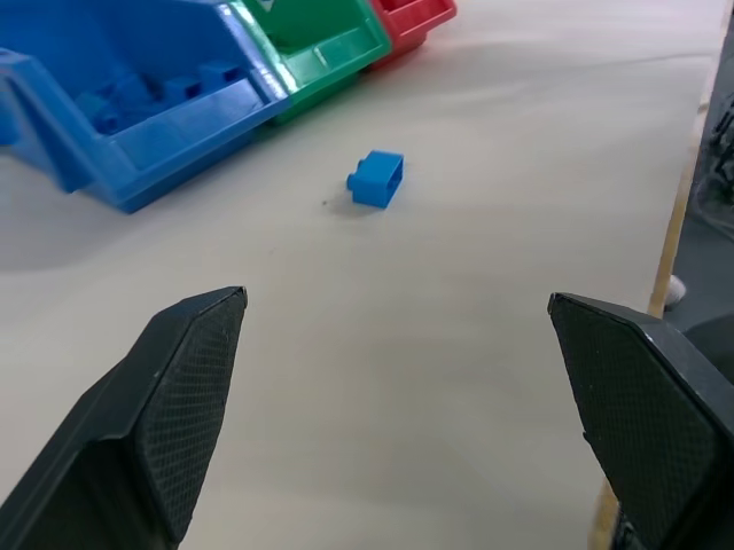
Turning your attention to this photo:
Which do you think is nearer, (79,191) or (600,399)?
(600,399)

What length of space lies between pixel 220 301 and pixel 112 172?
0.150 m

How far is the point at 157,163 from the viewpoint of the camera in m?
0.212

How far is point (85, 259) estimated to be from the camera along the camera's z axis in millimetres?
210

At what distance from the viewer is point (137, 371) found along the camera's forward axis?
6.4 centimetres

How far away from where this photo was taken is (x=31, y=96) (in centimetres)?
18.7

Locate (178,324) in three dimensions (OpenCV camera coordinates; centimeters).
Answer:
(-3.1, 0.8, 7.4)

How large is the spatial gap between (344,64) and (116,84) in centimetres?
16.0

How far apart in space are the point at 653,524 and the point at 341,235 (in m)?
0.172

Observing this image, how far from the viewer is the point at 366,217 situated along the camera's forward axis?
22.9 cm

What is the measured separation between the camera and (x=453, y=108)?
12.57 inches

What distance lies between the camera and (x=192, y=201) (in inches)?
9.53

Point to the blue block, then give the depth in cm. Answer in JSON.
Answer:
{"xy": [379, 179], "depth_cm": 22.6}

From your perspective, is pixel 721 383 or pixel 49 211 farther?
pixel 49 211

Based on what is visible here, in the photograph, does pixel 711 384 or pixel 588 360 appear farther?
pixel 588 360

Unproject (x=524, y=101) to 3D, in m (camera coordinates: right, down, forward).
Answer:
(0.115, -0.128, 0.325)

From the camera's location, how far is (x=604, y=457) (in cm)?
7.9

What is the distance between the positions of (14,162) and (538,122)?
33.8 centimetres
